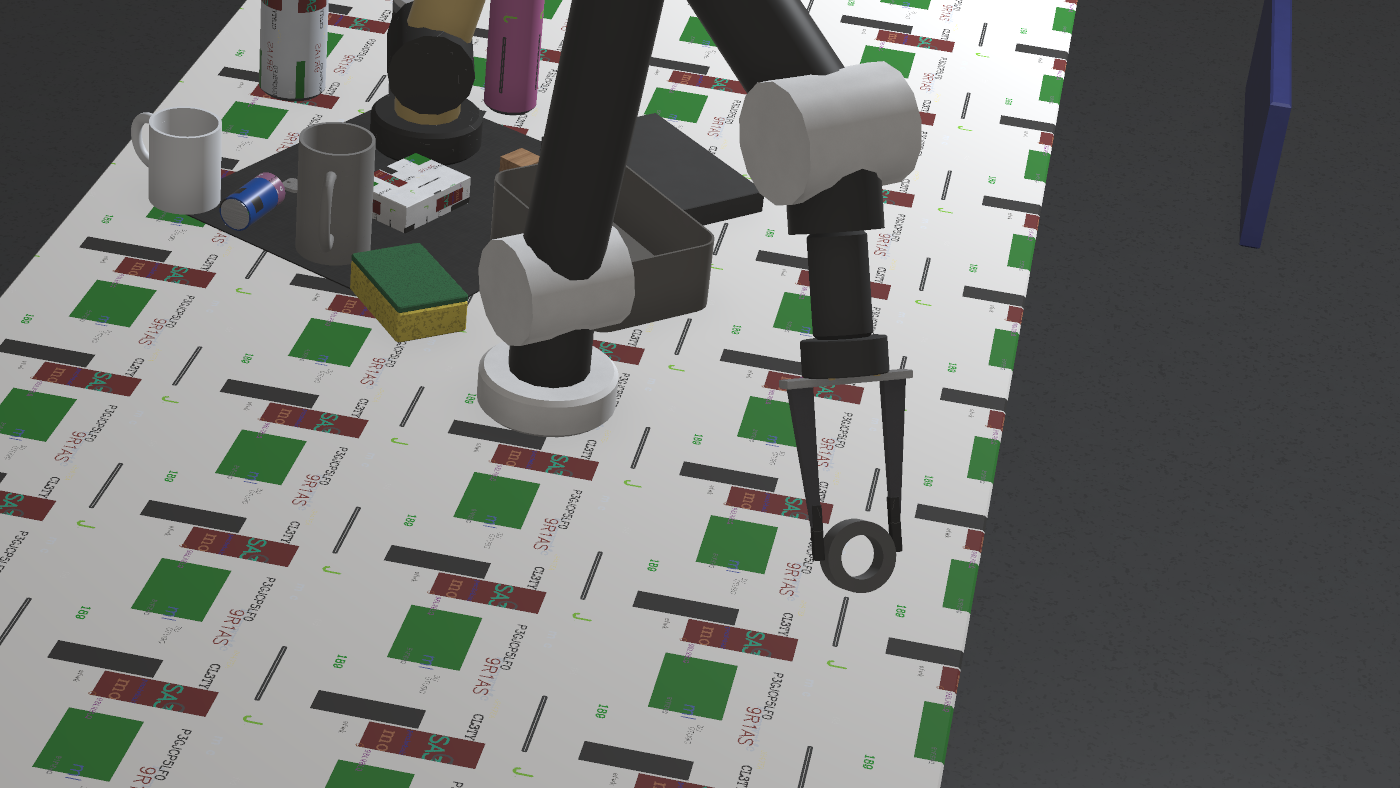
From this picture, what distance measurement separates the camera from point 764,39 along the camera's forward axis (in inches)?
80.78

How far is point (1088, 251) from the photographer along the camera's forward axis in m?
4.570

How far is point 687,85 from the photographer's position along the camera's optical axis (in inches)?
118.61

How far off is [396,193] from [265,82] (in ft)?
0.936

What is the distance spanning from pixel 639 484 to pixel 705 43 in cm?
88.5

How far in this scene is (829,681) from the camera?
7.028 feet

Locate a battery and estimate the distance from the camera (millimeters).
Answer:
(252, 201), 2634 millimeters

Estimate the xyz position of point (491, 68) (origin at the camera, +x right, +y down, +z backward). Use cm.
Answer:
(-20.7, -32.3, -288.9)

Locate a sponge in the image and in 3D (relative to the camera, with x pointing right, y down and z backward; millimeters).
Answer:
(408, 292), at (-251, -87, -2503)

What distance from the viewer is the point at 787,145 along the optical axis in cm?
202.7

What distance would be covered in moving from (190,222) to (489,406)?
1.368 ft

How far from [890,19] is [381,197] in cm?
77.7

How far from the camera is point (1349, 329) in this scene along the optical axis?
14.545ft

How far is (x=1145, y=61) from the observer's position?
17.179 feet

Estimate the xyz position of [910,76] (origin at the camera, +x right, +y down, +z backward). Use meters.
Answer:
(0.223, -0.337, -3.088)

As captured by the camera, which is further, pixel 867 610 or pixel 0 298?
pixel 0 298

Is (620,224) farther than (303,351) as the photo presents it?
Yes

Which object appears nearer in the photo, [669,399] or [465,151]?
[669,399]

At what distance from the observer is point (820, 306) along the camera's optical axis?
6.757ft
